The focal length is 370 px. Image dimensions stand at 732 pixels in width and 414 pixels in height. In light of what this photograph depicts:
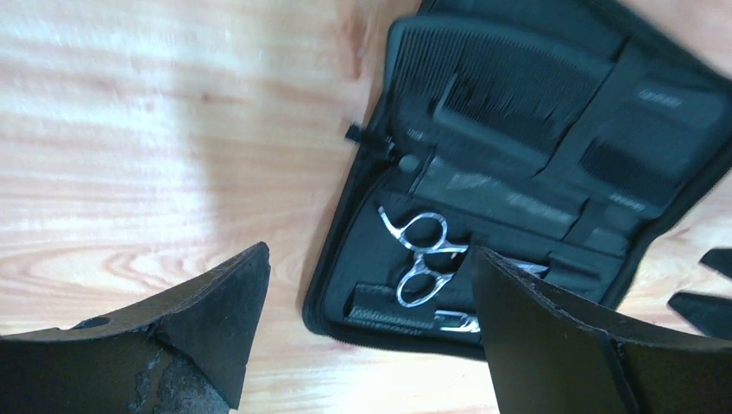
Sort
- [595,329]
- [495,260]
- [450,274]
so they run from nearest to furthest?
[595,329], [495,260], [450,274]

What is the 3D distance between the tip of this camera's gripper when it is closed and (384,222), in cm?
4.8

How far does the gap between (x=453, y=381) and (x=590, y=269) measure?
0.408ft

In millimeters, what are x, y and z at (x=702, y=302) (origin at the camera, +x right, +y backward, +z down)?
(173, -193, 48)

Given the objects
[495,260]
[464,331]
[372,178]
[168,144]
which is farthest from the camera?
[464,331]

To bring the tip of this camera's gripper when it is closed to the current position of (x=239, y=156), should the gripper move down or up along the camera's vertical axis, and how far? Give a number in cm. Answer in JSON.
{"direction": "up", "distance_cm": 4.2}

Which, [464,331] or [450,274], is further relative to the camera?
[464,331]

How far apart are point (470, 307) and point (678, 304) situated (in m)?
0.112

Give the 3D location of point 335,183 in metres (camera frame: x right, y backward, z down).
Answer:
(-0.019, -0.189, -0.014)

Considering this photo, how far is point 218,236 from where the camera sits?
0.183 metres

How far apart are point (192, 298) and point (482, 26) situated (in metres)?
0.153

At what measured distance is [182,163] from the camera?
16.6 centimetres

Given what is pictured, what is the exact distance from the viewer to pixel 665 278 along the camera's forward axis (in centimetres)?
29.5

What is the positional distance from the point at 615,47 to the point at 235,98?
18.5cm

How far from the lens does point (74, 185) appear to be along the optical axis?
15.7cm

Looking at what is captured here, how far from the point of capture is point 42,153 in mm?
150

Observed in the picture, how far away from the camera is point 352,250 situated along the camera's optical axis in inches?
7.76

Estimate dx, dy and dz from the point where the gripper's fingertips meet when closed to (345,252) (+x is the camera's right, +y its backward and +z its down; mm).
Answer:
(-13, -47, 5)

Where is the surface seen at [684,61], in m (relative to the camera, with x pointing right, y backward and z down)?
(0.173, -0.205, -0.083)

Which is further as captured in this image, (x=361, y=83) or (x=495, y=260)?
(x=361, y=83)

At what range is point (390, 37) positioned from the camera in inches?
6.22

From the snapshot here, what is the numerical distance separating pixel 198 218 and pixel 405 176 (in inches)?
4.03

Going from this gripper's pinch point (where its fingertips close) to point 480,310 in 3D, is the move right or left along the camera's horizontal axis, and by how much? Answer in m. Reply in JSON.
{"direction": "right", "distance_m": 0.041}

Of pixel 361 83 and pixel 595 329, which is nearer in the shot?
pixel 595 329

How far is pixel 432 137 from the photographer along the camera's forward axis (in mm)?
186

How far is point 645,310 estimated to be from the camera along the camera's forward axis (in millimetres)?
303

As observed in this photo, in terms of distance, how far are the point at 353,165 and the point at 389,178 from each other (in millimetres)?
19
